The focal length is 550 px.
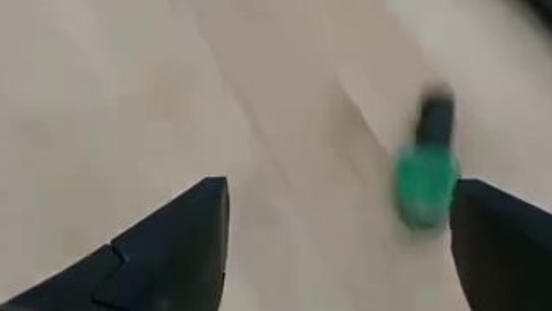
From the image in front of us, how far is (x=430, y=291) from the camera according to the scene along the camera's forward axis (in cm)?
21.0

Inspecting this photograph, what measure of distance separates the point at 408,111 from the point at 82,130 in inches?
5.76

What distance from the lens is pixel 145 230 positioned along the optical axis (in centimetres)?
8.1

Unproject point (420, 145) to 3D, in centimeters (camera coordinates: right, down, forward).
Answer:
(6.1, -0.5, 23.3)

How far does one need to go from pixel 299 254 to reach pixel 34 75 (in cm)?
14.8

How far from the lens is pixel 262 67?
0.262 m

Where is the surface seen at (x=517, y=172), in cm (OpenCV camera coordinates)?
(10.5, 0.7, 23.8)

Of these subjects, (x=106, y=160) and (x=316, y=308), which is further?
(x=106, y=160)

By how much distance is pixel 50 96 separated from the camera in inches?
9.78

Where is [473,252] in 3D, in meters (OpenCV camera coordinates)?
(0.034, 0.016, 0.095)

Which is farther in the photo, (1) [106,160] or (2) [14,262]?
(1) [106,160]

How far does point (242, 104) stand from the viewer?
0.251m

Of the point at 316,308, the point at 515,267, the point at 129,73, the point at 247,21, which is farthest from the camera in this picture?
the point at 247,21

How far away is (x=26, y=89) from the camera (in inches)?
9.84

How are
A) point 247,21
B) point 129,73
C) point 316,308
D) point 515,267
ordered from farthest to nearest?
point 247,21
point 129,73
point 316,308
point 515,267

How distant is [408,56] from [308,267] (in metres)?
0.120

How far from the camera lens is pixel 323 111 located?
25.0 centimetres

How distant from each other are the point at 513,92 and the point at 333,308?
0.452ft

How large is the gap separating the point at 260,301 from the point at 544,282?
0.469 feet

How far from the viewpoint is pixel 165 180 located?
0.753 feet

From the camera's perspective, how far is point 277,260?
214 millimetres

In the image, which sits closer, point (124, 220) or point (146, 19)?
point (124, 220)
